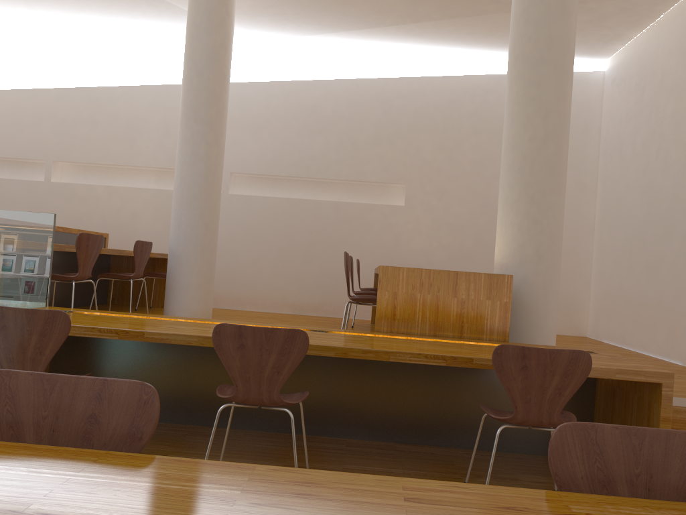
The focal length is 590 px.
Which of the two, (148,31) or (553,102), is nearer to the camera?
(553,102)

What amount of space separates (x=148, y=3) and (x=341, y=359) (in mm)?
5003

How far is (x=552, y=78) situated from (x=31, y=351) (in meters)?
3.32

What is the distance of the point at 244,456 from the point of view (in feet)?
9.48

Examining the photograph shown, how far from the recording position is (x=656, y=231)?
5.43 meters

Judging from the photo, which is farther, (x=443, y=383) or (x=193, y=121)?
(x=193, y=121)

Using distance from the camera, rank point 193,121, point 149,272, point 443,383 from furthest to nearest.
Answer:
1. point 149,272
2. point 193,121
3. point 443,383

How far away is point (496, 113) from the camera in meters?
7.03

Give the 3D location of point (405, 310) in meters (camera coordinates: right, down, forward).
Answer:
(0.36, 0.30, 3.39)

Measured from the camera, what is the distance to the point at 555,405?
2.36m

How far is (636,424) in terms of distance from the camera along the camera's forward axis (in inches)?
109

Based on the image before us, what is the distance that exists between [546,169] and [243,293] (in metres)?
4.27

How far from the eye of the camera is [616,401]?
2999 millimetres

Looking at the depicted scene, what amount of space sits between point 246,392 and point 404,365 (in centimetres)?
120

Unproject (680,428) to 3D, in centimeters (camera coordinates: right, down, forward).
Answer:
(187, 95, 328)

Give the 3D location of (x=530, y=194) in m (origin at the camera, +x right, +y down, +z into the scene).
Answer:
(1.20, -0.41, 3.80)

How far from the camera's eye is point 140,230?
719 cm

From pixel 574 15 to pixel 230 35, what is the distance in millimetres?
3002

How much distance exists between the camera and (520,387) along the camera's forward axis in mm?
2352

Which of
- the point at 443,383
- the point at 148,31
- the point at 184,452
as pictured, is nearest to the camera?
the point at 184,452

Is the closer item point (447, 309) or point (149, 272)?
point (447, 309)

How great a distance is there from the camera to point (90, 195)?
723 cm

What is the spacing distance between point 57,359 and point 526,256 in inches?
114
